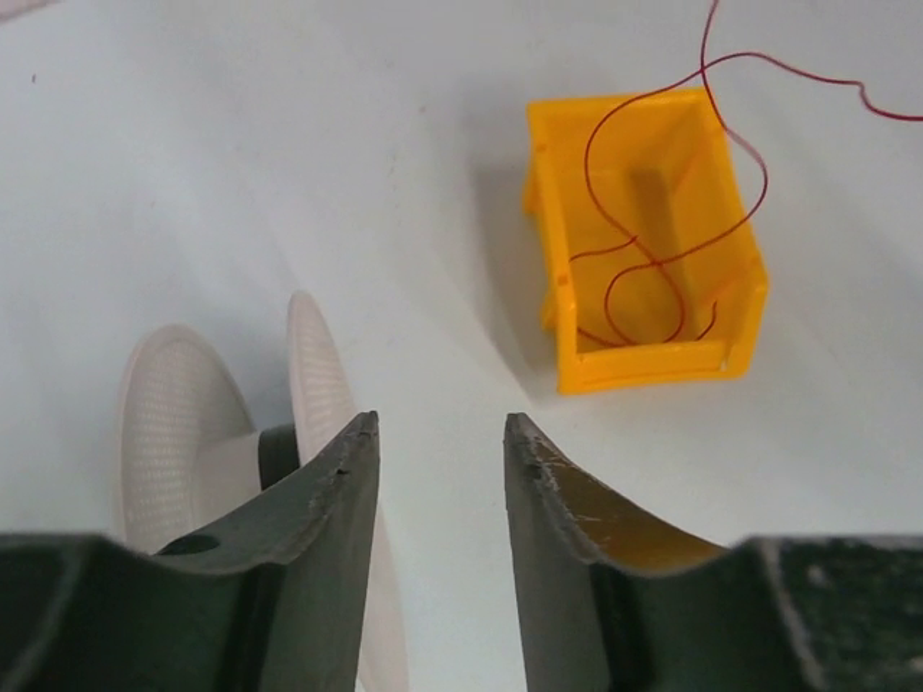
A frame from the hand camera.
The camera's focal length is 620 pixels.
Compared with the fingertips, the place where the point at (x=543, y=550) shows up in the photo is lower.
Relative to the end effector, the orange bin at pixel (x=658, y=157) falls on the right.
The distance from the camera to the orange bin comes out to 44.4 cm.
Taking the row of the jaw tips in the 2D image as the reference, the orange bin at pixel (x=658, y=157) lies above it.
